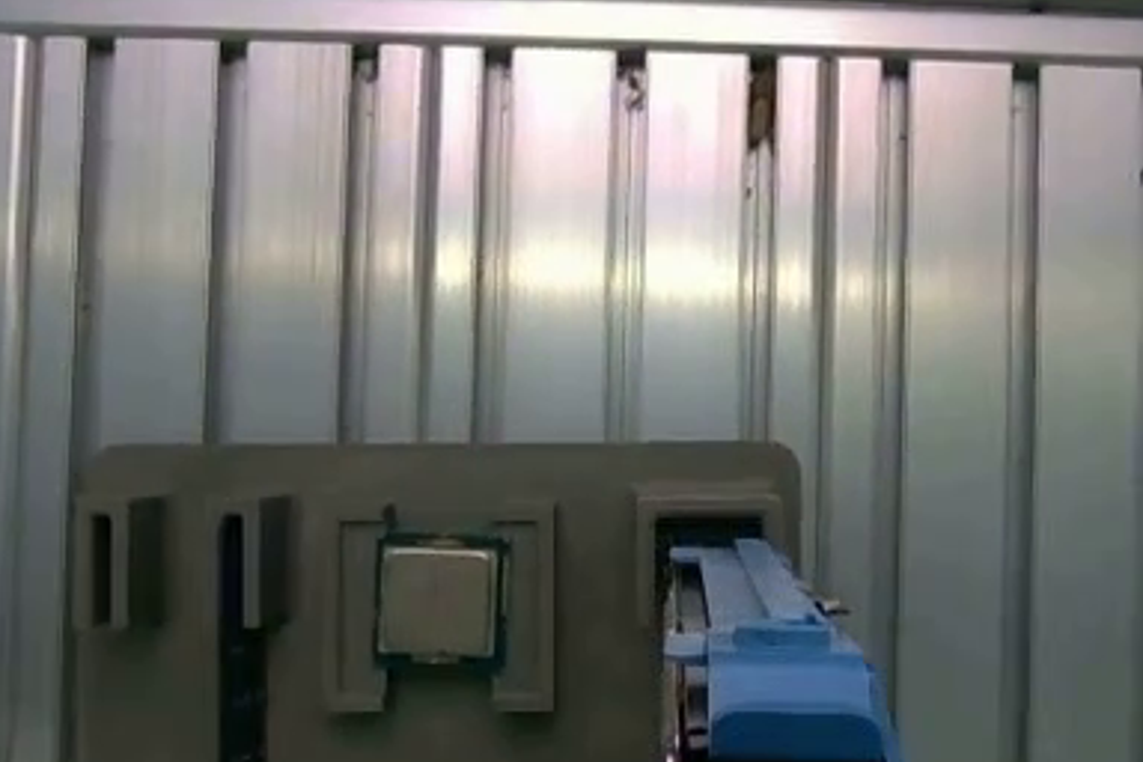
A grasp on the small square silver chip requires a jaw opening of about 3cm.
